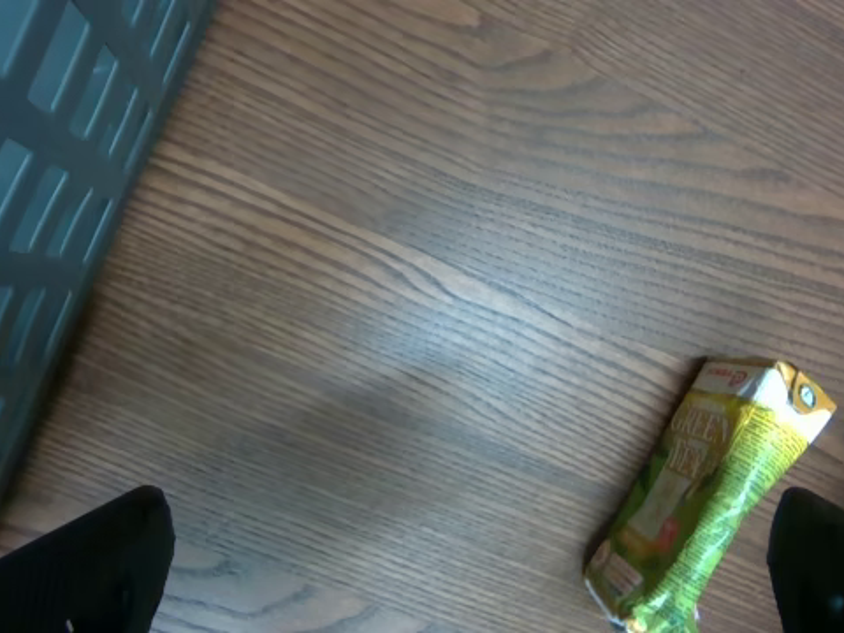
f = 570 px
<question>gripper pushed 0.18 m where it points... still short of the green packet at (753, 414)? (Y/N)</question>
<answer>N</answer>
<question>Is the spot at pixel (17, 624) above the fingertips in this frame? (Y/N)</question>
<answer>N</answer>
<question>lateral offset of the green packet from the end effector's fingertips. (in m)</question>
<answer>right: 0.125 m</answer>
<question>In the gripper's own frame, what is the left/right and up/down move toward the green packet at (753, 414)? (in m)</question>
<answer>right: 0.125 m, down: 0.072 m</answer>
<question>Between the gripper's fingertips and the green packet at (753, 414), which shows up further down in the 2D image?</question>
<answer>the gripper's fingertips</answer>
